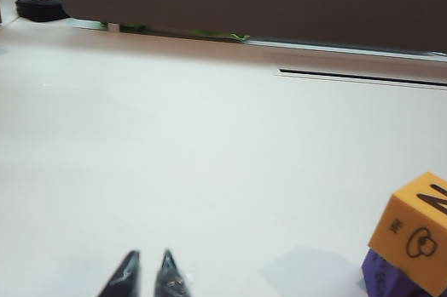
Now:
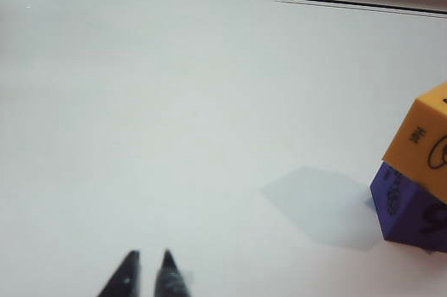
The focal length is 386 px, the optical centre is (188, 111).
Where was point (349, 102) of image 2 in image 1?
[343, 179]
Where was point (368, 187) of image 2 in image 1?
[360, 268]
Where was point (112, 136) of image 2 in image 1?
[122, 216]
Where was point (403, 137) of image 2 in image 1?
[384, 227]
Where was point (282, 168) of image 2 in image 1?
[279, 247]
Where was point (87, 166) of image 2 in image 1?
[99, 246]
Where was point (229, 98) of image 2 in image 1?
[231, 175]
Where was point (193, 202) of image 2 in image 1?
[195, 284]
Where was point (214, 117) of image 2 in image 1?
[216, 195]
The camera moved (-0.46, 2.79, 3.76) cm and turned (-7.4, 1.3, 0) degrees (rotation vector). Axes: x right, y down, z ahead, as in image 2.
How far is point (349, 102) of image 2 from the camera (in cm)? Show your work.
Same point in image 1: (343, 179)
Lens distortion: small
With the camera's turn undone = (343, 179) rotated by (7.4, -1.3, 0) degrees = (331, 128)
Shift in y = 128 - 102 = 26 px
Pixels from centre = 128 - 111 = 17 px
Depth = (focal length × move down - pixels from centre × move ahead) / shift = (386 × 2.79 - 17 × 3.76) / 26 = (1076.94 - 63.92) / 26 = 1013.02 / 26 = 39.0 cm
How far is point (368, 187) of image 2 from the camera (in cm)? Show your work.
Same point in image 1: (360, 268)
Lens distortion: small
With the camera's turn undone = (360, 268) rotated by (7.4, -1.3, 0) degrees = (343, 211)
Shift in x = 343 - 368 = -25 px
Pixels from centre = 343 - 188 = 155 px
Depth = (focal length × move right - pixels from centre × move ahead) / shift = (386 × (-0.46) - 155 × 3.76) / (-25) = (-177.56 - 582.8) / (-25) = -760.36 / (-25) = 30.4 cm
